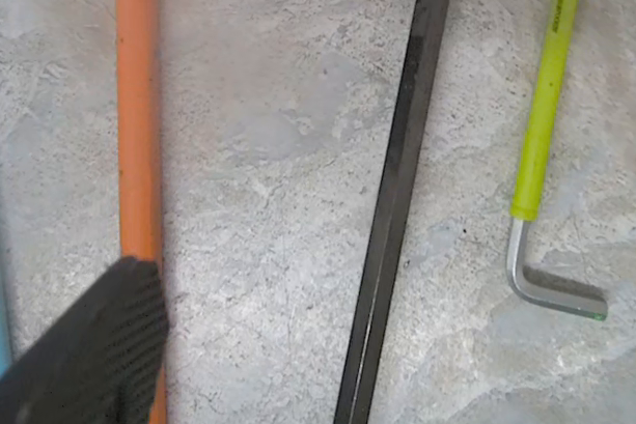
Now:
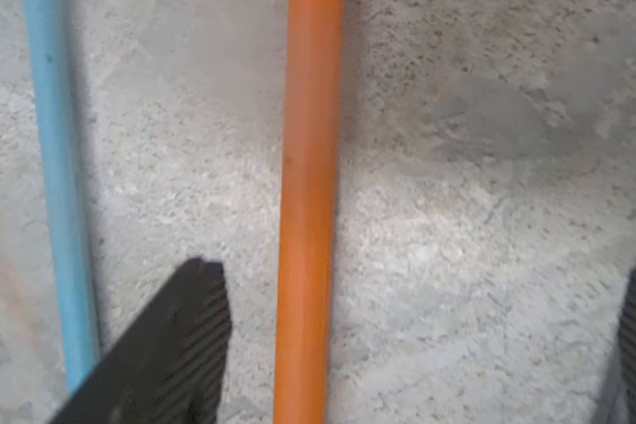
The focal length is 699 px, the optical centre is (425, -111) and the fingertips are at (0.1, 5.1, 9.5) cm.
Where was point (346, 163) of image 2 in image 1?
[169, 176]
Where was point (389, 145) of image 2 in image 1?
[196, 160]
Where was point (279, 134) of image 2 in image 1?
[118, 162]
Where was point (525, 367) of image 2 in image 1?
[302, 312]
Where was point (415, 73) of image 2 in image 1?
[210, 108]
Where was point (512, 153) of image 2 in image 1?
[278, 156]
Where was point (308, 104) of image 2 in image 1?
[135, 139]
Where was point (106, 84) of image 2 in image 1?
[8, 139]
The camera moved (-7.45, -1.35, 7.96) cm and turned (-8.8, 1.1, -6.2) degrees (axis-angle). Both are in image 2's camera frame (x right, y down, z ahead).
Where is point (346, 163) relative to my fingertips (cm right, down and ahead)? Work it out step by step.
Same point in image 1: (169, 176)
Lens distortion: small
Corrected for the turn = (169, 176) rotated by (8.8, -1.1, 6.2) degrees = (143, 31)
Shift in x = 143 − 346 = -203 px
Pixels from centre = 143 − 425 = -282 px
Depth = (focal length × move right − pixels from centre × move ahead) / shift = (699 × (-7.45) − (-282) × 7.96) / (-203) = (-5207.55 − (-2244.72)) / (-203) = -2962.83 / (-203) = 14.6 cm
Right of the camera ≈ -1.6 cm
Down from the camera ≈ 5.3 cm
From the fingertips = (right, down, depth) − fingertips = (-1.6, 5.3, 14.6) − (0.1, 5.1, 9.5) = (-1.7, 0.2, 5.1) cm
Between the fingers? no
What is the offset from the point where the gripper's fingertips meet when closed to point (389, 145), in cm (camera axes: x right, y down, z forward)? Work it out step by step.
Same point in image 1: (196, 160)
Lens distortion: small
Corrected for the turn = (196, 160) rotated by (8.8, -1.1, 6.2) degrees = (170, 19)
Shift in x = 170 − 389 = -219 px
Pixels from centre = 170 − 425 = -255 px
Depth = (focal length × move right − pixels from centre × move ahead) / shift = (699 × (-7.45) − (-255) × 7.96) / (-219) = (-5207.55 − (-2029.8)) / (-219) = -3177.75 / (-219) = 14.5 cm
Right of the camera ≈ -0.7 cm
Down from the camera ≈ 5.0 cm
From the fingertips = (right, down, depth) − fingertips = (-0.7, 5.0, 14.5) − (0.1, 5.1, 9.5) = (-0.8, -0.1, 5.0) cm
Between the fingers? no
